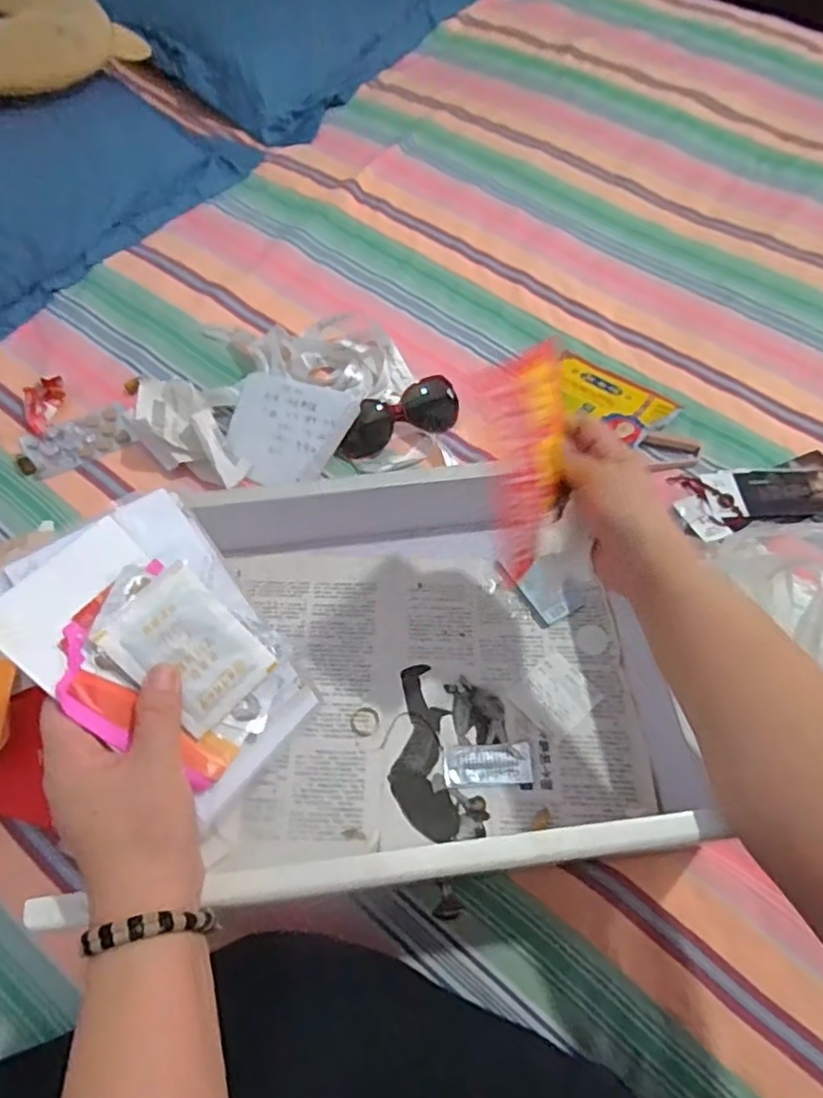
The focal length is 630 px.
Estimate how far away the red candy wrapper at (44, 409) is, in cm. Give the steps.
Edge pixels: (42, 377), (42, 435)
Actual span ≈ 6.2 cm
Apparent span = 435 - 377 = 58 px
Depth = focal length · actual span / apparent span = 630 · 6.2 / 58 = 67.3 cm
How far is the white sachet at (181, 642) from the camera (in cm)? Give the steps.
Edge pixels: (117, 580), (240, 703)
Actual span ≈ 9.7 cm
Apparent span = √((240 - 117)² + (703 - 580)²) = 174 px
Depth = focal length · actual span / apparent span = 630 · 9.7 / 174 = 35.1 cm
